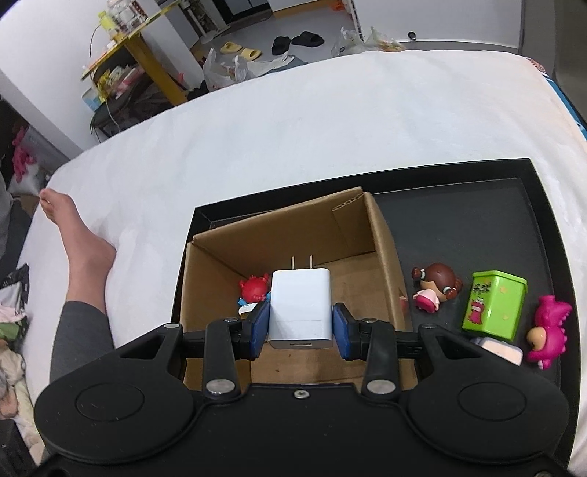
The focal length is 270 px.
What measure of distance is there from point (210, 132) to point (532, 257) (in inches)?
20.49

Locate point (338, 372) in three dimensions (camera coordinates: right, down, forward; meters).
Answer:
(0.030, 0.109, 0.212)

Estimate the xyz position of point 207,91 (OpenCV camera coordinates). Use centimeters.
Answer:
(-55.0, -87.5, 133.9)

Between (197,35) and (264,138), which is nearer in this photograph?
(264,138)

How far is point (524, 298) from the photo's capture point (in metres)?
0.19

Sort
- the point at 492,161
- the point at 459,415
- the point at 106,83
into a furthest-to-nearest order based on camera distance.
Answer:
the point at 106,83 → the point at 492,161 → the point at 459,415

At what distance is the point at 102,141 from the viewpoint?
116.4 centimetres

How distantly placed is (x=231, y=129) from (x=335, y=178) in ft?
0.88

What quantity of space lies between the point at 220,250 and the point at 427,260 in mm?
183

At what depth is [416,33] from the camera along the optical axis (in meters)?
0.95

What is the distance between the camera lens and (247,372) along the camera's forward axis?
23.4cm

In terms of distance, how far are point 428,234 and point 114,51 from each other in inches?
40.84

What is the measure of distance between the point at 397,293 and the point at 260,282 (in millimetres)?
132

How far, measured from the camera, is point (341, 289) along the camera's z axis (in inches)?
9.44

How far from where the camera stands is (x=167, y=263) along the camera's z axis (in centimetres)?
34.8

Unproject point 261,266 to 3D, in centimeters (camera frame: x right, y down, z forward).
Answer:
(-3.8, 2.1, 24.9)

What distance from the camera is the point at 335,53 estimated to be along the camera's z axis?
3.527 feet

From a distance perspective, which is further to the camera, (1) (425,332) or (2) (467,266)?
(2) (467,266)

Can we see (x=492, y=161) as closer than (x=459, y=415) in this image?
No

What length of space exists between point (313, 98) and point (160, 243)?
0.33 m

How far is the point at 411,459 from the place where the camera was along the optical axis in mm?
35

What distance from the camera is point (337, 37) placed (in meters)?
1.30

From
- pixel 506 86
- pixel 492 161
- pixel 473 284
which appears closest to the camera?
pixel 473 284
